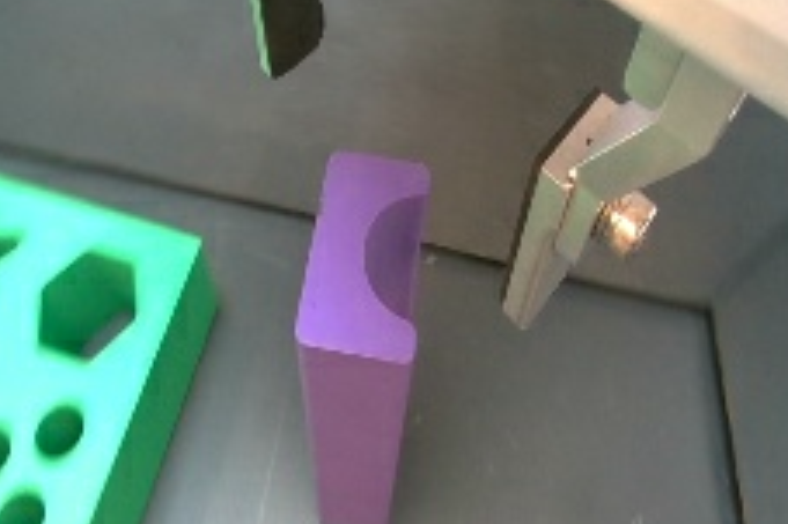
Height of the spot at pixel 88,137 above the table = 1.8 centimeters
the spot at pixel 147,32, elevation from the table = 6.1 centimeters
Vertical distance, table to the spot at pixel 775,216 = 4.5 centimeters
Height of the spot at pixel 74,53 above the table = 4.8 centimeters
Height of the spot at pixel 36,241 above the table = 5.0 centimeters
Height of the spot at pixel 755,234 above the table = 3.8 centimeters
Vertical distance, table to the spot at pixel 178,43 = 6.0 centimeters
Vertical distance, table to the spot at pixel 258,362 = 0.0 centimeters
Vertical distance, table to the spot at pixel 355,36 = 7.5 centimeters
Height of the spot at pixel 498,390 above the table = 0.0 centimeters
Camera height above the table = 28.9 centimeters
